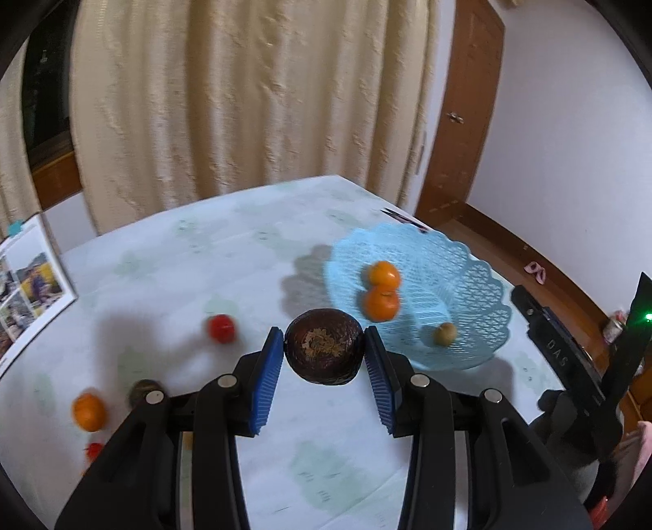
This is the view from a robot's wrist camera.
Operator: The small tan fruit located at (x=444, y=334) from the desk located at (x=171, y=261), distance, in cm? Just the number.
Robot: 35.6
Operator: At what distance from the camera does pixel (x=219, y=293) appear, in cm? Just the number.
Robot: 27.7
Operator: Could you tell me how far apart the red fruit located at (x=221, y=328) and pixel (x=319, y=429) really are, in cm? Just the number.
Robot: 12.7
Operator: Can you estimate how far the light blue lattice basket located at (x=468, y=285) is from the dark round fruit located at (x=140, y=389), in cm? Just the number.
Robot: 37.8
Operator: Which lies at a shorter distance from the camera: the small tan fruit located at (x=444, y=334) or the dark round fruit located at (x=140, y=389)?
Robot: dark round fruit
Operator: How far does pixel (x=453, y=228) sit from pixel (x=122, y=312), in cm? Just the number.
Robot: 238.9
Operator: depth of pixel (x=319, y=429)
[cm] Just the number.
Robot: 17.5
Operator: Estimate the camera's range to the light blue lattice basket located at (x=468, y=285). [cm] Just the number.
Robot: 28.6
